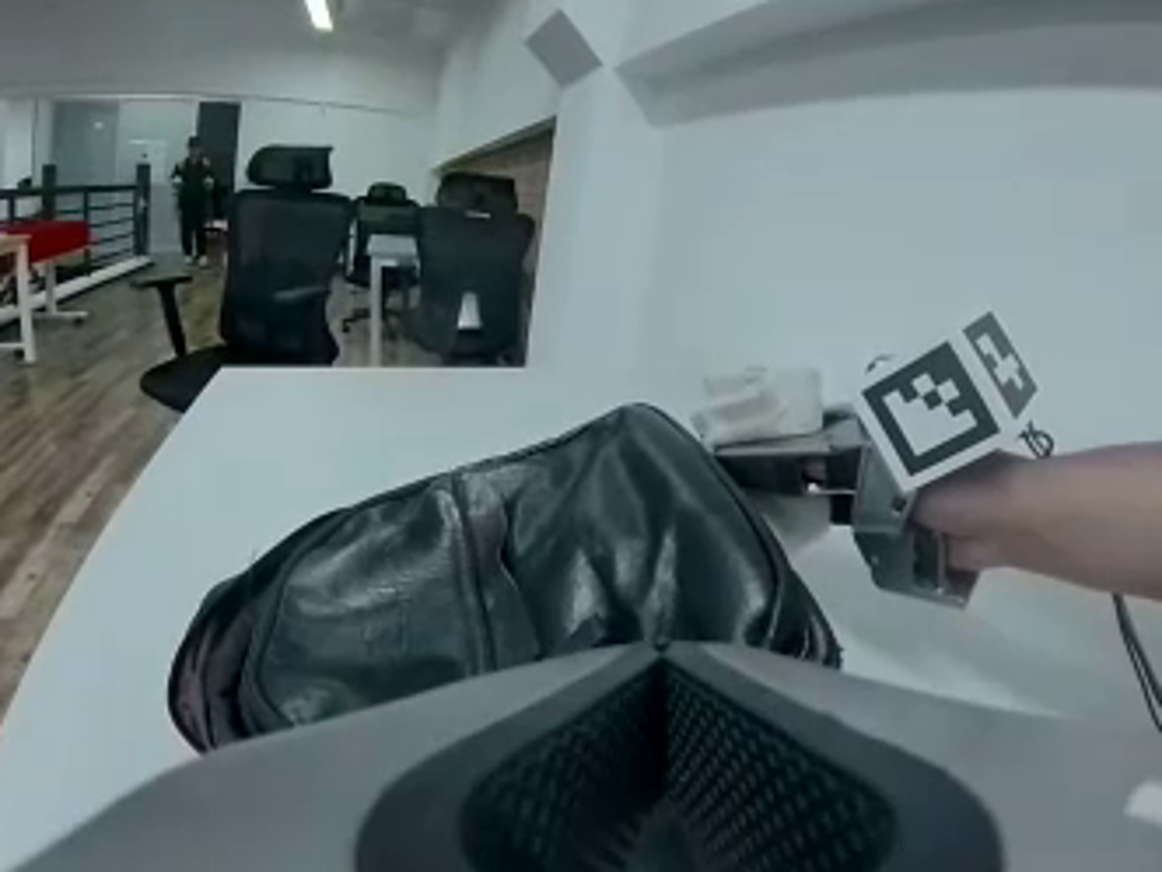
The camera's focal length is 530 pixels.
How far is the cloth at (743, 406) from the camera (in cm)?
35.7
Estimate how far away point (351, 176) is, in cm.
479.8
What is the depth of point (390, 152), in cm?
488.2
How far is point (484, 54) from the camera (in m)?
3.370
